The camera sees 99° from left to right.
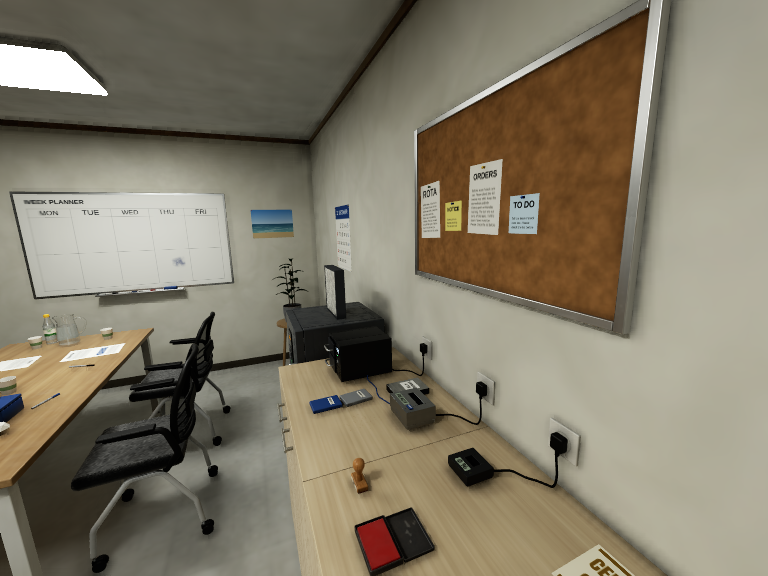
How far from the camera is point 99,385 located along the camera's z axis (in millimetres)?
1748

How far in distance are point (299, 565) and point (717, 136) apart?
2.021m

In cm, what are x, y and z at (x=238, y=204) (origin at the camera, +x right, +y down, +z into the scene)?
(-149.7, -85.9, 340.0)

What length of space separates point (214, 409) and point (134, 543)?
4.028ft

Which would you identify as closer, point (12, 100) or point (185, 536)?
point (185, 536)

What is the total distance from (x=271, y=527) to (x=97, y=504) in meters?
1.059

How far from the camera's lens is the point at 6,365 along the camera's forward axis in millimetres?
2030

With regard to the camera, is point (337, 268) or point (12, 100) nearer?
point (337, 268)

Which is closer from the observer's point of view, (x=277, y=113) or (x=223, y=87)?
(x=223, y=87)

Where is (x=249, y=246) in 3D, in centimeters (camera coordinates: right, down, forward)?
(-142.7, -44.0, 350.6)

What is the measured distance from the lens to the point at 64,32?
1.514 meters

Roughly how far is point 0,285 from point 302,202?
8.791 feet

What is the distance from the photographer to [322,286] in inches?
143.44

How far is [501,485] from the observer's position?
86.2 centimetres

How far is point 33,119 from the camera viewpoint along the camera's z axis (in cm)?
267.9

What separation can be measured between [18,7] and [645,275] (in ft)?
7.795

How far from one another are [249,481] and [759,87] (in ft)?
8.289

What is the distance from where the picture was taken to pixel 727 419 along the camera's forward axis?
0.534 meters

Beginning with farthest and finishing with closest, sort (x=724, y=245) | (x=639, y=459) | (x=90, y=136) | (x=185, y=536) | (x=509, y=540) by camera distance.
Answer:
(x=90, y=136)
(x=185, y=536)
(x=509, y=540)
(x=639, y=459)
(x=724, y=245)

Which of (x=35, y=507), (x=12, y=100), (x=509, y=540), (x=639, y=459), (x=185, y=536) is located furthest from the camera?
(x=12, y=100)

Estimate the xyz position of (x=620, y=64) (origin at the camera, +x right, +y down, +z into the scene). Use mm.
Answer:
(443, -419, 619)

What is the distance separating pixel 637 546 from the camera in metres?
0.688

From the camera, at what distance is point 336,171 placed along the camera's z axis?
264.1 centimetres
